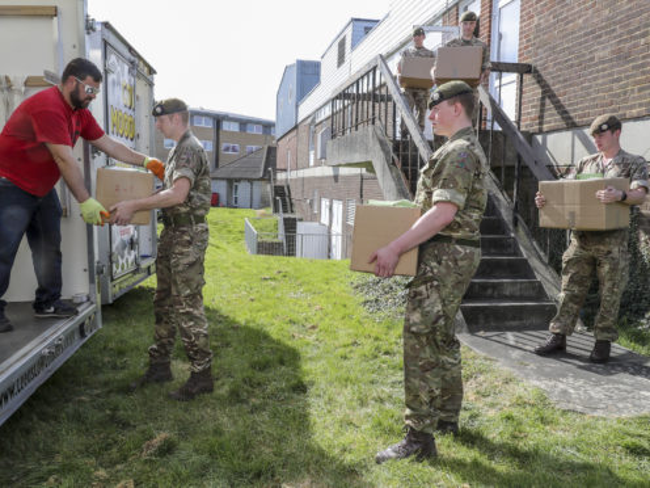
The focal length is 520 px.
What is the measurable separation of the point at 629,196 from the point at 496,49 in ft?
19.4

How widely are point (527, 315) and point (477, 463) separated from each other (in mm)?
3096

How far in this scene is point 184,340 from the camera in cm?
393

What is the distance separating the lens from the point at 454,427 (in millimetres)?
3413

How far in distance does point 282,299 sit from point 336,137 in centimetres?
507

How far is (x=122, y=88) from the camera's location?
5.68 meters

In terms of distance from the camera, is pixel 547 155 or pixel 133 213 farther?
pixel 547 155

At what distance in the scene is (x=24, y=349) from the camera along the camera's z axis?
10.1 feet

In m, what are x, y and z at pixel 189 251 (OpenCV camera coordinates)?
(-1.02, 0.05, 3.86)

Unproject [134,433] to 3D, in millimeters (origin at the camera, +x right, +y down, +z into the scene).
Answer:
(-1236, 1227, 3328)

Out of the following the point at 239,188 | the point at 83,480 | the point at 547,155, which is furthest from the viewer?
the point at 239,188

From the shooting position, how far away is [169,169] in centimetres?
389

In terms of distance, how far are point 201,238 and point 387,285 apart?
3.81 metres

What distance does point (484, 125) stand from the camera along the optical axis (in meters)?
9.28

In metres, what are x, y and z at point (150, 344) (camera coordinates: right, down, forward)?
(-1.71, 0.98, 5.03)

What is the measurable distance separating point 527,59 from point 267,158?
3384 centimetres

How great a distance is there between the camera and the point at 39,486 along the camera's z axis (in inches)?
108

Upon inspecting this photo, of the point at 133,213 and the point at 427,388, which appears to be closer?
the point at 427,388

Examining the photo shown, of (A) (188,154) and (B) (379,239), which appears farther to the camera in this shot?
(A) (188,154)

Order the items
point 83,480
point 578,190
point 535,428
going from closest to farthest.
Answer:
point 83,480, point 535,428, point 578,190

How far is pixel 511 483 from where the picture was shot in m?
2.86

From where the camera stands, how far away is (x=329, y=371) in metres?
4.53

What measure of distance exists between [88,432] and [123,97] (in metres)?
3.79
